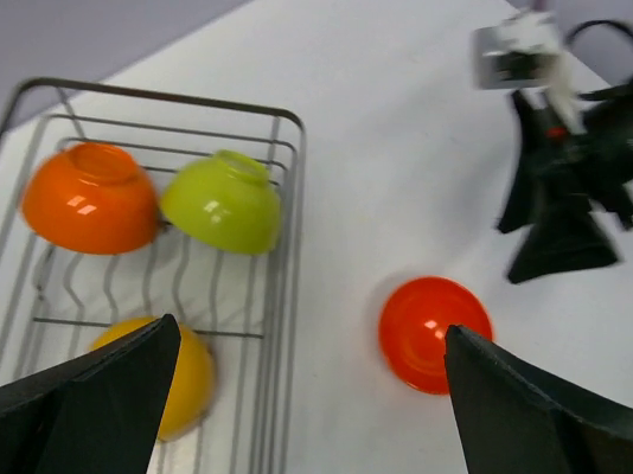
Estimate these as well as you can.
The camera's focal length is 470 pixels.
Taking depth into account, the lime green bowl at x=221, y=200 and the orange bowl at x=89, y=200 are 10.3 cm apart.
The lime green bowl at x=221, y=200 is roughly 9.9 cm across.
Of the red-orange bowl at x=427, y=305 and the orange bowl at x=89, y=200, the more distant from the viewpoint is the red-orange bowl.
